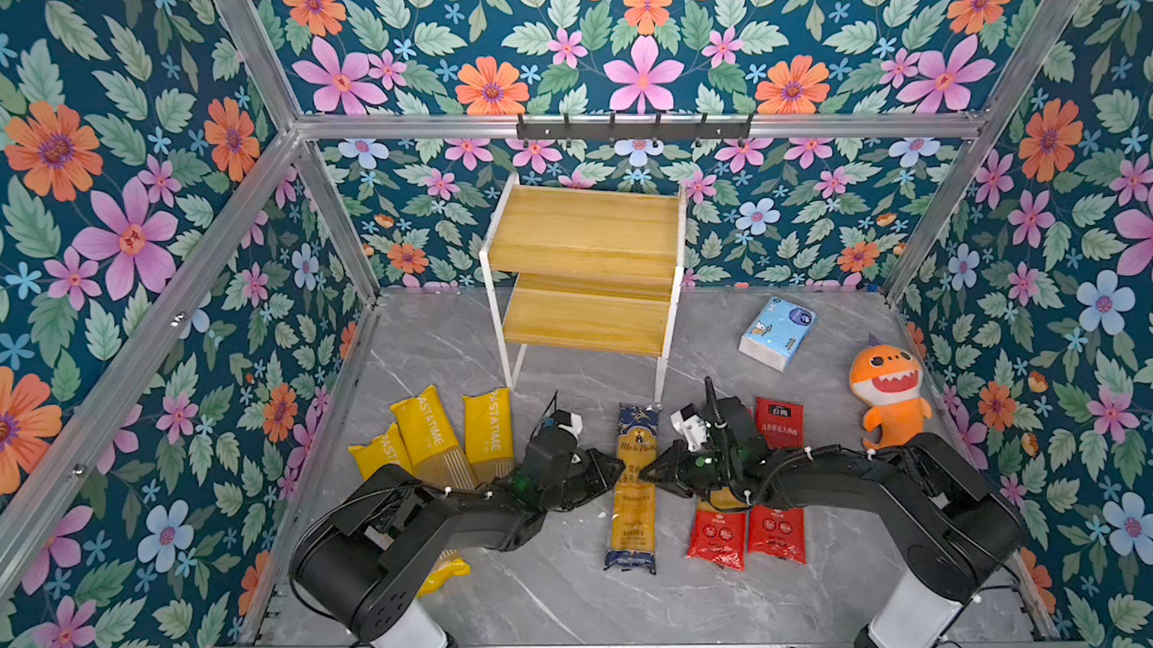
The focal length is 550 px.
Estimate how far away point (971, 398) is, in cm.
102.6
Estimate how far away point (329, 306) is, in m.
1.13
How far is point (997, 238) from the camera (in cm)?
94.8
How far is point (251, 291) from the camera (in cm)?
88.3
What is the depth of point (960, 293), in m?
1.05
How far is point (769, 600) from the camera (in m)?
0.83
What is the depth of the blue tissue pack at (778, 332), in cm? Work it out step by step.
True span: about 10.8 cm
Edges: (753, 319), (804, 345)
Span in pixels = sqrt((804 - 753)^2 + (345 - 319)^2) = 57 px
Distance from the camera = focal length * true span / span in pixels = 550 * 10.8 / 57 = 104.2 cm
